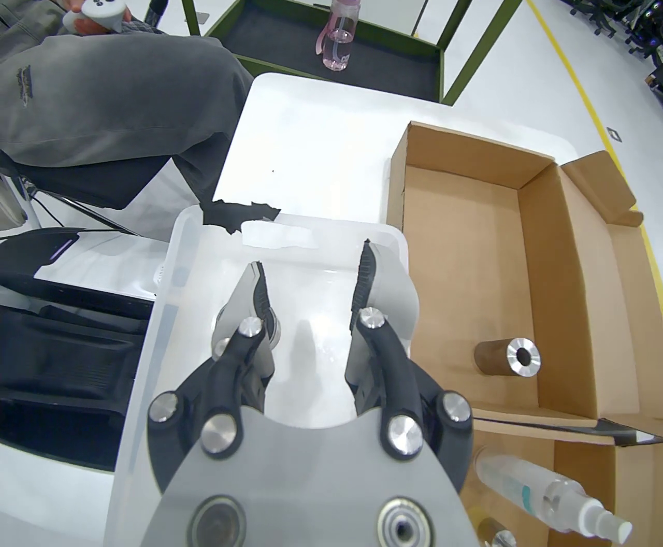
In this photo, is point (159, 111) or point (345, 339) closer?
point (345, 339)

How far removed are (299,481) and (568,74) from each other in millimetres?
2960

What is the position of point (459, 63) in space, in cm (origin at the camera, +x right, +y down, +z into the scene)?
(88.2, -130.9, 152.6)

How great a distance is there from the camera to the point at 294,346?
274mm

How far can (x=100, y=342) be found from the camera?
0.52 m

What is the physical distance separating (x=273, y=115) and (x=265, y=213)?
0.25 m

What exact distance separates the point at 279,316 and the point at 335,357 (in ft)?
0.25

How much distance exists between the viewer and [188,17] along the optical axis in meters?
0.53

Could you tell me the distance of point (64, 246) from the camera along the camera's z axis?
1.644 feet

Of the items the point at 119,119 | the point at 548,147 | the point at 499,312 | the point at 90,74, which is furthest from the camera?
the point at 548,147

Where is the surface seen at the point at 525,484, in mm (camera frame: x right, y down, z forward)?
(169, 186, 186)

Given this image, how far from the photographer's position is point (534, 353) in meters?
0.24

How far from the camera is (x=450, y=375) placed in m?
0.28

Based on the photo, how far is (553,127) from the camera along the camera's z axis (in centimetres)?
142.4

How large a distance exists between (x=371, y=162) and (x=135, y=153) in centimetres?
42.9

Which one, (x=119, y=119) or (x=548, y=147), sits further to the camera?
(x=548, y=147)

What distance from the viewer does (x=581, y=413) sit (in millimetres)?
226

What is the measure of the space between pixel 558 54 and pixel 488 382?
3006 mm

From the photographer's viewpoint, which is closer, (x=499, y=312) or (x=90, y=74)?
(x=499, y=312)

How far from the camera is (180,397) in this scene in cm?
7.1

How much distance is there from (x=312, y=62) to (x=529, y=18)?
9.278ft

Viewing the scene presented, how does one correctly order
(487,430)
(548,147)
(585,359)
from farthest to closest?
(548,147)
(585,359)
(487,430)

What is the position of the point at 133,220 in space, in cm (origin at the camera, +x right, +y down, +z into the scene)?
(-68.3, -15.3, 86.0)
